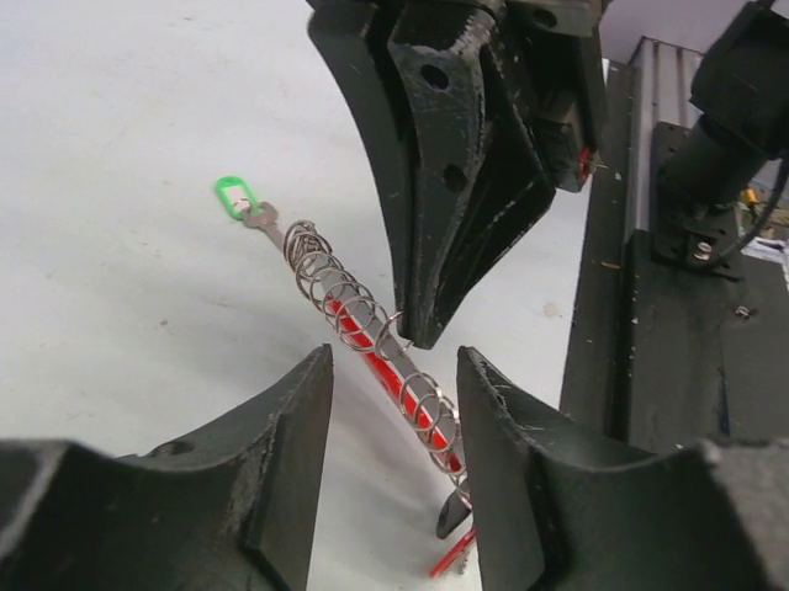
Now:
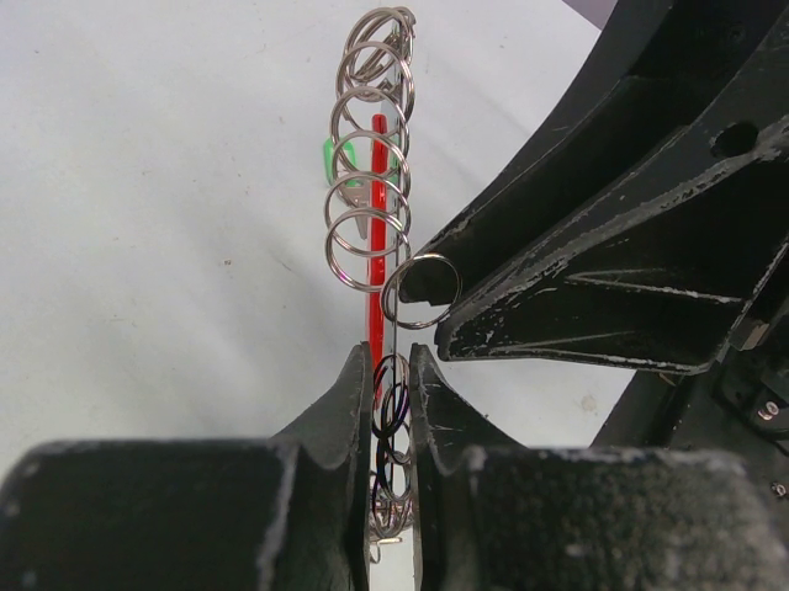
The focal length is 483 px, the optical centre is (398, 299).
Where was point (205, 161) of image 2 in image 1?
[106, 244]
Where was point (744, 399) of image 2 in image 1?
[679, 250]
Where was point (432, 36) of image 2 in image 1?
[277, 66]
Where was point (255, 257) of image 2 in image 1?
[189, 308]
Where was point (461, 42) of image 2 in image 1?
[306, 62]
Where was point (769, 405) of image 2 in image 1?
[701, 246]
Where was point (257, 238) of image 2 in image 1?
[183, 291]
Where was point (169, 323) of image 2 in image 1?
[127, 398]
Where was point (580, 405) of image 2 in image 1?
[544, 315]
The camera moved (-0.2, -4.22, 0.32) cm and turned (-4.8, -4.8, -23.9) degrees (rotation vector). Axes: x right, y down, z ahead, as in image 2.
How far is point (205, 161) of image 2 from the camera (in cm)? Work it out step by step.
In image 1: (106, 244)
Lens distortion: small
With the camera's turn undone = (106, 244) rotated by (4.8, 4.8, 23.9) degrees = (206, 103)
Parallax in y = 103 - 161 = -58 px
Pixels from centre = 103 - 299 = -196 px
Depth = (focal length * move down - pixels from centre * move ahead) / parallax = (483 * (-4.22) - (-196) * 0.32) / (-58) = (-2038.26 - (-62.72)) / (-58) = -1975.54 / (-58) = 34.1 cm
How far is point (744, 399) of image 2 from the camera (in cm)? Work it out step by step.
In image 1: (679, 250)
Lens distortion: small
With the camera's turn undone = (679, 250) rotated by (4.8, 4.8, 23.9) degrees = (740, 340)
Parallax in y = 340 - 399 = -59 px
Pixels from centre = 340 - 299 = 41 px
Depth = (focal length * move down - pixels from centre * move ahead) / parallax = (483 * (-4.22) - 41 * 0.32) / (-59) = (-2038.26 - 13.12) / (-59) = -2051.38 / (-59) = 34.8 cm
